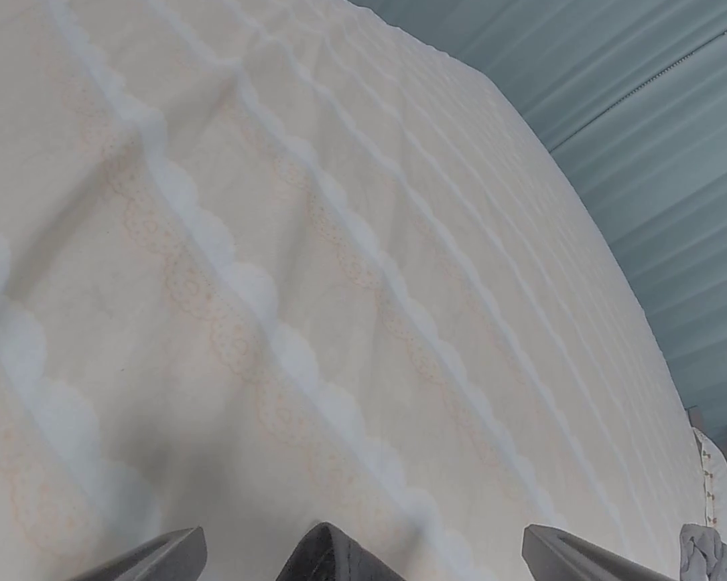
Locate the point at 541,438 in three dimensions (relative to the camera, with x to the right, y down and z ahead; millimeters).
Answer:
(124, 97, 207)

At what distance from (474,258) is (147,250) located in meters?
0.216

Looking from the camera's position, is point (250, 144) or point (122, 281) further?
point (250, 144)

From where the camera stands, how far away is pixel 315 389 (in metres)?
0.126

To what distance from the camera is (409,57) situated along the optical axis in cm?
50.6

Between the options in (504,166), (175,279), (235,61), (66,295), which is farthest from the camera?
(504,166)

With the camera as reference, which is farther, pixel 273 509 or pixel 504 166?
pixel 504 166

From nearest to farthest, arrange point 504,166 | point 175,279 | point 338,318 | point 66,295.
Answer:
point 66,295, point 175,279, point 338,318, point 504,166

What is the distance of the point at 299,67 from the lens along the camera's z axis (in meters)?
0.256

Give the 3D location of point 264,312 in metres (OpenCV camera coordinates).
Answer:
(-0.037, 0.008, 0.129)

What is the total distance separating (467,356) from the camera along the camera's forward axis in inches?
7.69

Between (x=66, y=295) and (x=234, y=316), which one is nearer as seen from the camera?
(x=66, y=295)

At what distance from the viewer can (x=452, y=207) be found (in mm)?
280

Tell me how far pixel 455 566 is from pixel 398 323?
0.119 meters

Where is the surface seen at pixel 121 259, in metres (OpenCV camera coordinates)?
(-0.081, -0.014, 0.105)

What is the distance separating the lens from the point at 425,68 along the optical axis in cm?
52.7

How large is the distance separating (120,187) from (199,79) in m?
0.100

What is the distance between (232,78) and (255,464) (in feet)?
0.702

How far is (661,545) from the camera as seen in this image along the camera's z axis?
29.5 cm

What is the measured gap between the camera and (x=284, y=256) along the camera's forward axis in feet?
0.488

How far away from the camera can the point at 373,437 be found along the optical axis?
5.13 inches

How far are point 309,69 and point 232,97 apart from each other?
11.0cm

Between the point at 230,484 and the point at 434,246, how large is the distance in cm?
18.7
